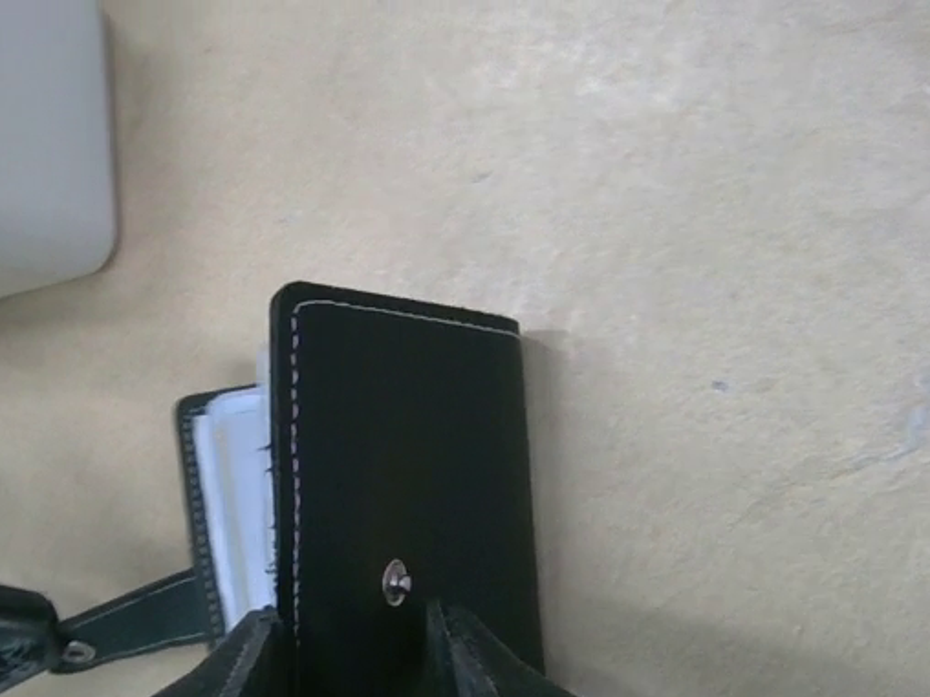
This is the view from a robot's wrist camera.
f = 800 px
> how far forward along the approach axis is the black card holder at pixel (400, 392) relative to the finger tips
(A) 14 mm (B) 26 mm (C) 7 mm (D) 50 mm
B
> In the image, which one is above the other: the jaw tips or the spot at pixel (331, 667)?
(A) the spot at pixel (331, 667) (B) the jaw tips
B
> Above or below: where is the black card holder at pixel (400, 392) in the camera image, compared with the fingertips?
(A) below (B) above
B
